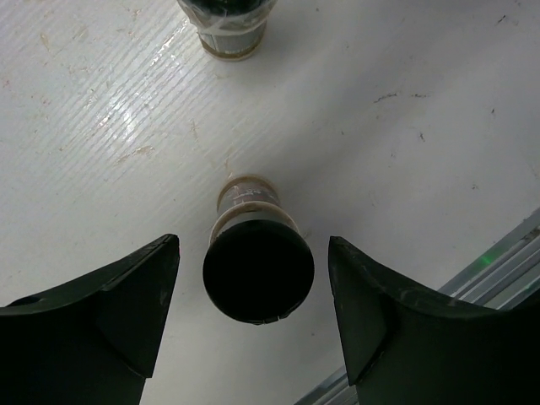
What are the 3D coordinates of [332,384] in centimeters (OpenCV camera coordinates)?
(5.6, 14.5, 26.8)

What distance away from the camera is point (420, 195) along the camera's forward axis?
0.754ft

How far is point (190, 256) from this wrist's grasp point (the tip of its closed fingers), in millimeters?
91

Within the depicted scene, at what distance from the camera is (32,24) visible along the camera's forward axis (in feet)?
0.594

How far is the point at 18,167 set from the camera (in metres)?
0.200

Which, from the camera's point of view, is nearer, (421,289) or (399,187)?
(421,289)

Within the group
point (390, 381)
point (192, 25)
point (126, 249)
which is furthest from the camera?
point (126, 249)

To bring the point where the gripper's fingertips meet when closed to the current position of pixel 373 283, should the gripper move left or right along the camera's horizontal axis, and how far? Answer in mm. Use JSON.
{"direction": "right", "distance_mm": 35}

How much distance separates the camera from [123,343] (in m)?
0.093

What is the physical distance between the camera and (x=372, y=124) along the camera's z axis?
213 millimetres

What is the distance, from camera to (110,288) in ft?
0.279

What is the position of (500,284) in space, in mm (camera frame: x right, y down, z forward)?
(186, 62, 257)

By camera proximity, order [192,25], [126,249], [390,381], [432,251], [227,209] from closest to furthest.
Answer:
[390,381], [227,209], [192,25], [126,249], [432,251]

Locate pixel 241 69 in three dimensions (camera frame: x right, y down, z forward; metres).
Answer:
(-0.013, -0.081, 0.197)

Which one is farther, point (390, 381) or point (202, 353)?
point (202, 353)

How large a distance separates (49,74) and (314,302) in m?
0.225

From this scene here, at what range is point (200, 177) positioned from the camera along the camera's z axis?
0.212m

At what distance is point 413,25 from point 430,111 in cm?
5.4

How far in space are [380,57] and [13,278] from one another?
0.277 m

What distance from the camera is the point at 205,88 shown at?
0.198m

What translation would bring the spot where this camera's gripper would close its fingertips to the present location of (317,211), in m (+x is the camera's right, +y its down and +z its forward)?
(0.042, -0.013, 0.076)

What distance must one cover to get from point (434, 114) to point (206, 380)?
254 millimetres

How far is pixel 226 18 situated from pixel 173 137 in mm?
112

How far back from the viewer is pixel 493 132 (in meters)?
0.222

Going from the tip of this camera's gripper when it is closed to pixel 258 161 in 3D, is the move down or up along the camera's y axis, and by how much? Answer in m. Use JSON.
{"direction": "up", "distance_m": 0.045}

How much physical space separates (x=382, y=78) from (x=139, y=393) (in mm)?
207
